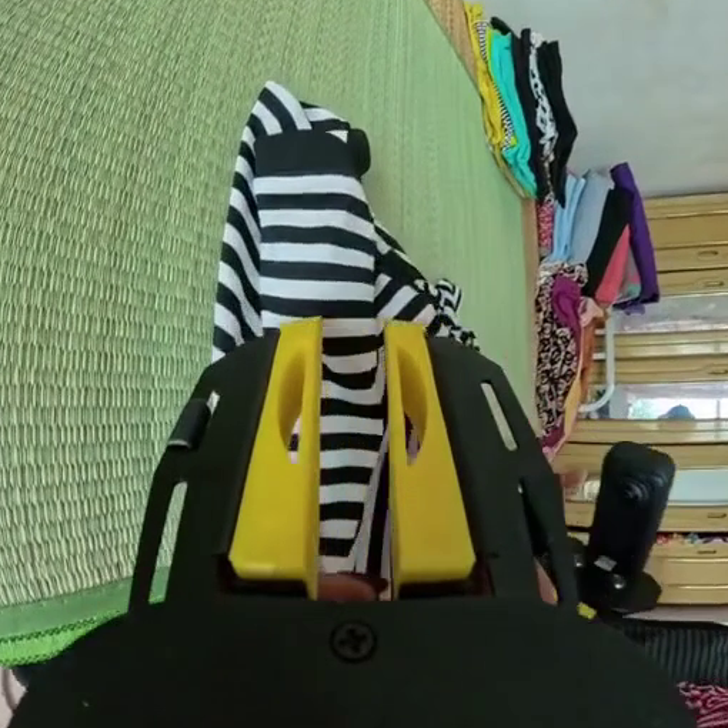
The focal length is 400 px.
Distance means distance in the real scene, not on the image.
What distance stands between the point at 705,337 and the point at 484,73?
68.86 inches

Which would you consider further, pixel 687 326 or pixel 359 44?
pixel 687 326

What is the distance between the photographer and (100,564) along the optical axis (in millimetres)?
161

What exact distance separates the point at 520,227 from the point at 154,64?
3.823ft

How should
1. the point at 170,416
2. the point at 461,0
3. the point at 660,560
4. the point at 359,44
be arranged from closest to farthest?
the point at 170,416, the point at 359,44, the point at 461,0, the point at 660,560

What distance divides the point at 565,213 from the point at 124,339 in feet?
5.444

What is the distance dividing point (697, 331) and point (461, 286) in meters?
1.845

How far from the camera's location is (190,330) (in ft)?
0.715

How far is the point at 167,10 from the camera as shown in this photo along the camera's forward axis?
180 mm

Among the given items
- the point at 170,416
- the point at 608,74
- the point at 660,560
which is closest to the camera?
the point at 170,416

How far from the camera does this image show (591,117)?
4.257 ft

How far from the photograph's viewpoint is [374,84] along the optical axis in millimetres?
415

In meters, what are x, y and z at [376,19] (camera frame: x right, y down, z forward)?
(0.019, -0.467, 0.421)

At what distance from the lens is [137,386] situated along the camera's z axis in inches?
7.42

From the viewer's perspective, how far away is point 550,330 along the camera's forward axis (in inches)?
51.73

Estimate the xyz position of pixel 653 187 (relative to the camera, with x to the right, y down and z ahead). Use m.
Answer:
(1.610, -0.947, 1.745)

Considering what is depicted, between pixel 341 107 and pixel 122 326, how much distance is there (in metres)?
0.314

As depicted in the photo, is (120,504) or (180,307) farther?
(180,307)

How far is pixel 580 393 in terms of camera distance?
1.487m

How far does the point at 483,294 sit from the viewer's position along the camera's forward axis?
74.6 cm

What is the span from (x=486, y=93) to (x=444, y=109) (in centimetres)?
35.8

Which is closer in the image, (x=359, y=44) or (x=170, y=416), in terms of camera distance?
(x=170, y=416)

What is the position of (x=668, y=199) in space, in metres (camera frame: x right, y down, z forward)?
(1.705, -0.886, 1.731)
